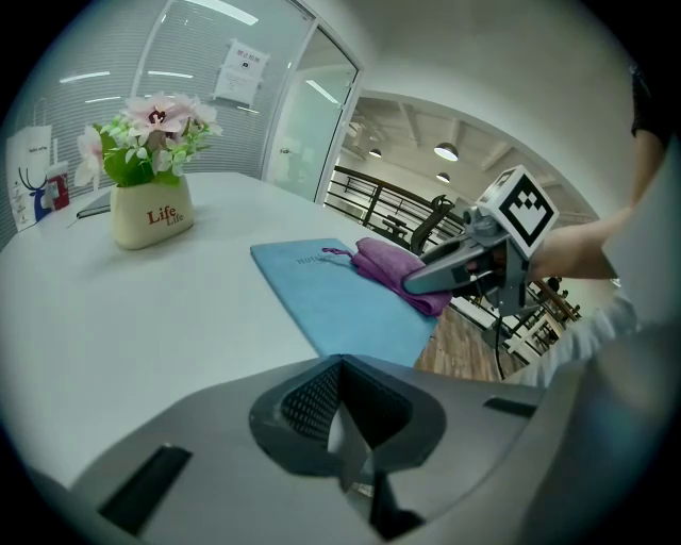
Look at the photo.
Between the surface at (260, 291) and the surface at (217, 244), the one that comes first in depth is the surface at (260, 291).
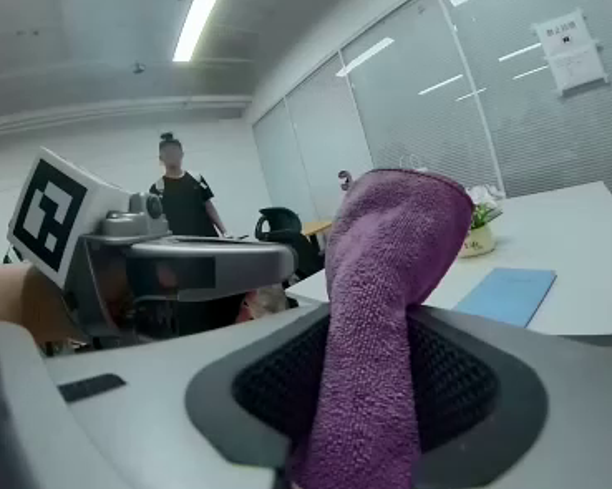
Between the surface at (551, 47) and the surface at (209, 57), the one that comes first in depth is the surface at (551, 47).
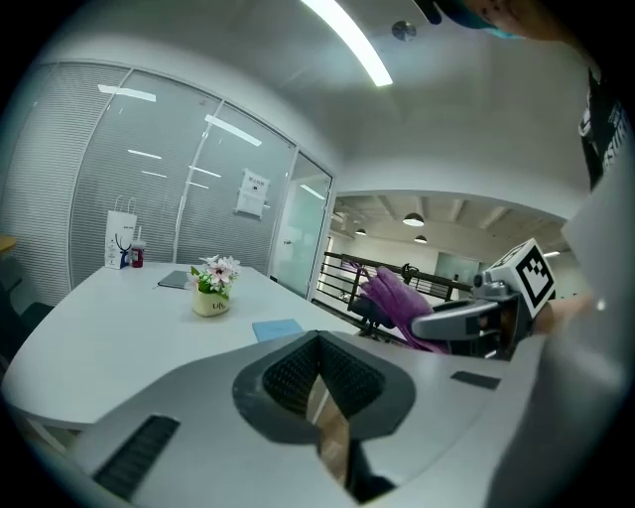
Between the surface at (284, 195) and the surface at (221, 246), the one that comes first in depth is the surface at (221, 246).
